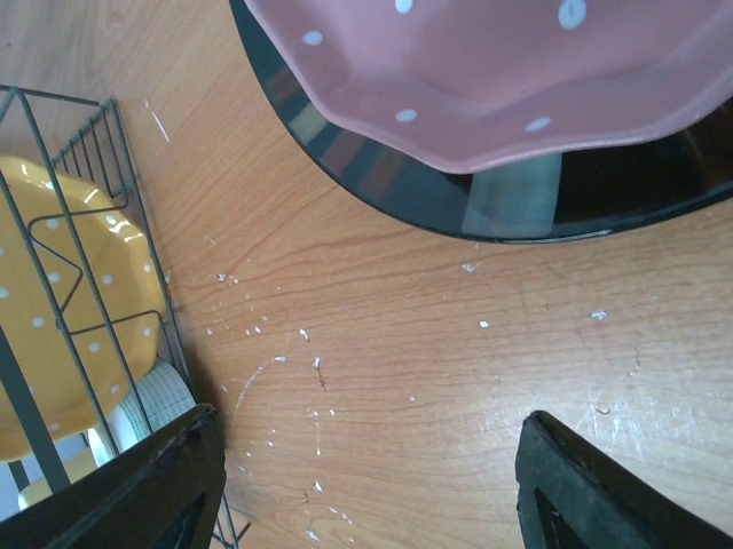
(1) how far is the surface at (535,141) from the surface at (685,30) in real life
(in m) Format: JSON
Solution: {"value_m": 0.035}
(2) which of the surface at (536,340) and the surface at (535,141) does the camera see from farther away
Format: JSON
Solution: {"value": "surface at (536,340)"}
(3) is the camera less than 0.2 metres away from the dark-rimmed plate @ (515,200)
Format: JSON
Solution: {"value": true}
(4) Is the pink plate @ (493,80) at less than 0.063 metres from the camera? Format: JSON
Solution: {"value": false}
